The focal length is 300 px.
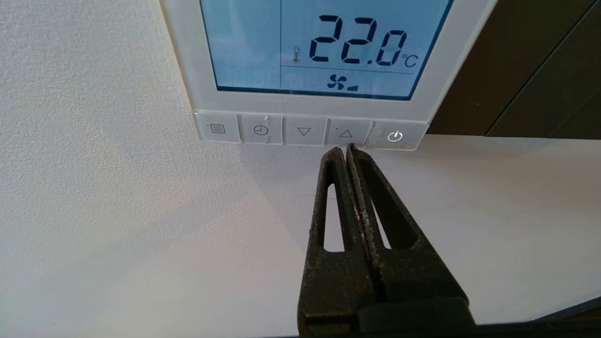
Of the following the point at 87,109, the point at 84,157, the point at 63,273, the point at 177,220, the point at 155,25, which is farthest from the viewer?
the point at 63,273

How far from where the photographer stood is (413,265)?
0.257 feet

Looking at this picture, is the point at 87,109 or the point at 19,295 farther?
the point at 19,295

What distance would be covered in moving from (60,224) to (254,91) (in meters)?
0.205

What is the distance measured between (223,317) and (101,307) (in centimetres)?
14.5

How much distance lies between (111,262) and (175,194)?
0.135 meters

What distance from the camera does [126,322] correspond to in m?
0.416

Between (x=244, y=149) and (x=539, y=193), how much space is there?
0.570ft

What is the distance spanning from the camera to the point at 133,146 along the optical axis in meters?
0.148

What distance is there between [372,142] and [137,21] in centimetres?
8.9

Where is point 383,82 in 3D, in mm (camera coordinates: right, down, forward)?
(24, -26, 89)

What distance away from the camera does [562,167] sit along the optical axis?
15.9 cm

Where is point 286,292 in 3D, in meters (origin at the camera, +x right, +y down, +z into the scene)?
(-0.017, 0.129, 0.324)

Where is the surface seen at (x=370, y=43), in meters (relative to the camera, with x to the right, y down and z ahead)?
(0.018, -0.034, 0.080)

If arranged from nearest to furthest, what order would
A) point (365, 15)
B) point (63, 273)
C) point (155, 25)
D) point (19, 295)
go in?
point (365, 15), point (155, 25), point (63, 273), point (19, 295)

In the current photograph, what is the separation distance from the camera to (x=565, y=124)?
12.0cm

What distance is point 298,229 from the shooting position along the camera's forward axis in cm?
21.6

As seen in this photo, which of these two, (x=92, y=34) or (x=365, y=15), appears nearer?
(x=365, y=15)

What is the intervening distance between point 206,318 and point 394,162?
362mm

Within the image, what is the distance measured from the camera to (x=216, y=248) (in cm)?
24.3

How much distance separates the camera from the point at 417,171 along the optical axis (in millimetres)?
162

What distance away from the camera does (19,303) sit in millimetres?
339

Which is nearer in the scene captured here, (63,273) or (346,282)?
(346,282)
